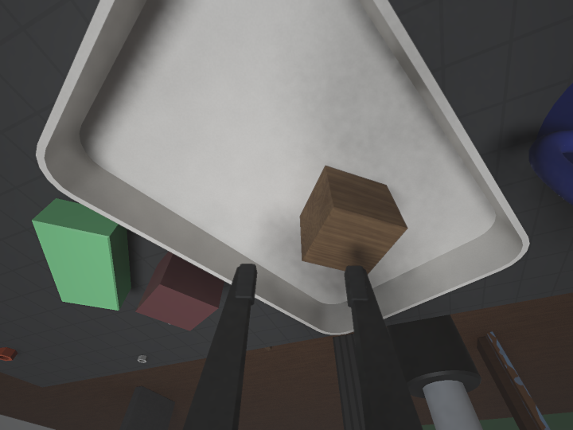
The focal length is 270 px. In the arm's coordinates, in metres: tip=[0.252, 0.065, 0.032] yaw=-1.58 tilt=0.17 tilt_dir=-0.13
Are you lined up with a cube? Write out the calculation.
Cube: pixel (348, 221)
Spot straight below the gripper: (297, 193)
Offset right in the image ~ 0.023 m
Offset up in the image ~ 0.011 m, ignoring height (the point only appears below the landing spot because of the viewpoint)
Image right, in the arm's axes = (cos(yaw), sin(yaw)) = (cos(-1.58), sin(-1.58)) = (-0.009, -1.000)
Image up, in the arm's axes = (-sin(yaw), cos(yaw)) = (1.000, -0.009)
Move = offset right * image right + offset up * image up = 0.023 * (-0.009, -1.000) + 0.011 * (1.000, -0.009) = (0.011, -0.023) m
Goal = tip + move = (0.252, 0.065) + (0.011, -0.023) = (0.263, 0.042) m
Distance to move = sqrt(0.011**2 + (-0.023)**2) = 0.025 m
Lined up (within 0.02 m)? 0.025 >= 0.02, so no
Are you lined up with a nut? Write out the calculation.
Nut: pixel (142, 358)
Spot straight below the gripper: (297, 193)
Offset right in the image ~ -0.181 m
Offset up in the image ~ -0.242 m
Image right, in the arm's axes = (cos(yaw), sin(yaw)) = (cos(-1.58), sin(-1.58)) = (-0.009, -1.000)
Image up, in the arm's axes = (-sin(yaw), cos(yaw)) = (1.000, -0.009)
Move = offset right * image right + offset up * image up = -0.181 * (-0.009, -1.000) + (-0.242) * (1.000, -0.009) = (-0.240, 0.183) m
Goal = tip + move = (0.252, 0.065) + (-0.240, 0.183) = (0.012, 0.248) m
Distance to move = sqrt((-0.240)**2 + 0.183**2) = 0.302 m
Lined up (within 0.02 m)? 0.302 >= 0.02, so no
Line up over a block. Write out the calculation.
Block: pixel (84, 254)
Spot straight below the gripper: (297, 193)
Offset right in the image ~ -0.139 m
Offset up in the image ~ -0.034 m
Image right, in the arm's axes = (cos(yaw), sin(yaw)) = (cos(-1.58), sin(-1.58)) = (-0.009, -1.000)
Image up, in the arm's axes = (-sin(yaw), cos(yaw)) = (1.000, -0.009)
Move = offset right * image right + offset up * image up = -0.139 * (-0.009, -1.000) + (-0.034) * (1.000, -0.009) = (-0.033, 0.139) m
Goal = tip + move = (0.252, 0.065) + (-0.033, 0.139) = (0.219, 0.204) m
Distance to move = sqrt((-0.033)**2 + 0.139**2) = 0.143 m
Already lined up (within 0.02 m)? 0.143 >= 0.02, so no
